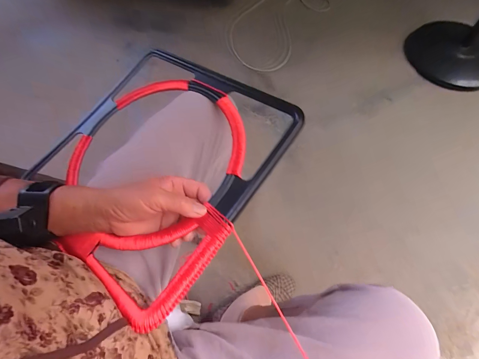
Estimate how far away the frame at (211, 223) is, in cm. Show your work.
Endpoints: (110, 296), (301, 109)
Actual span ≈ 39.1 cm
Apparent span = √((301 − 110)² + (296 − 109)²) = 267 px
Focal length ≈ 260 px
Distance = focal length × actual span ÷ apparent span = 260 × 39.1 ÷ 267 = 38.1 cm
